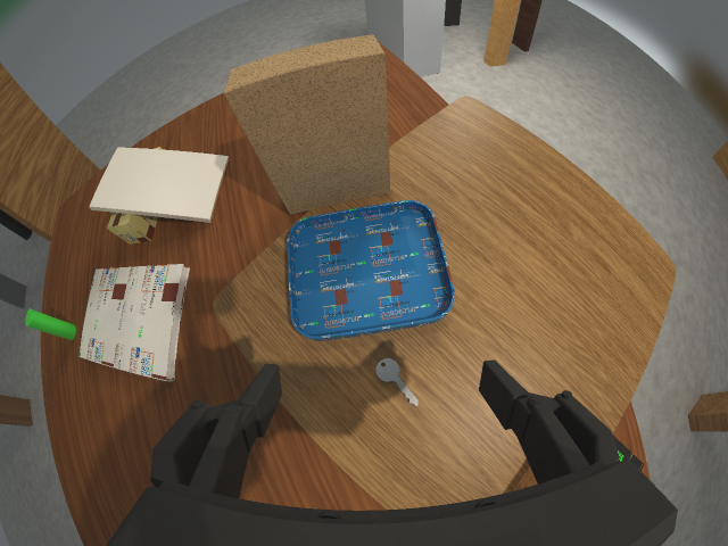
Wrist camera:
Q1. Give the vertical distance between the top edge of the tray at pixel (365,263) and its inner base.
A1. 1.4 cm

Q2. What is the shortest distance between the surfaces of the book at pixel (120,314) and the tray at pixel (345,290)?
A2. 13.1 cm

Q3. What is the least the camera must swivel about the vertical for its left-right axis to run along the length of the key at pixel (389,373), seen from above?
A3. 61 deg

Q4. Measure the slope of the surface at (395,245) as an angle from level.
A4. 0 deg

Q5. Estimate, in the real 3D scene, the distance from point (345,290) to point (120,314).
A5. 28.8 cm

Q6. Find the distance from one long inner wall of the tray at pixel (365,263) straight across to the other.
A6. 11.7 cm

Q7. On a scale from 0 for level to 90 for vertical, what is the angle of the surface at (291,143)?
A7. 90 deg

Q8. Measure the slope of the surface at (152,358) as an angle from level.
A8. 0 deg

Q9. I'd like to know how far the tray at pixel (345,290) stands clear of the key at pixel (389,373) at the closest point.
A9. 2.4 cm

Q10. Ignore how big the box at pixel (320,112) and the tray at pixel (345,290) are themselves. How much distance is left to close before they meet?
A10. 1.9 cm

